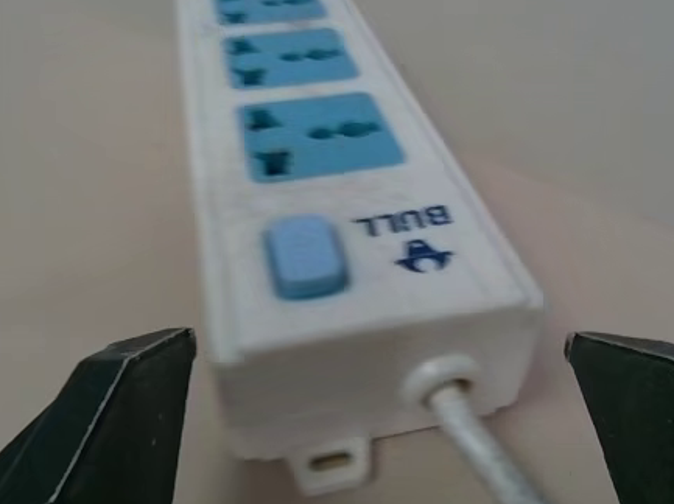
With a close-up lens at one fixed working distance, which of the pale blue switch or the power strip would take more scanning to image completely? Answer: The power strip.
Is it false that the power strip is smaller than the pale blue switch in real life? Answer: Yes.
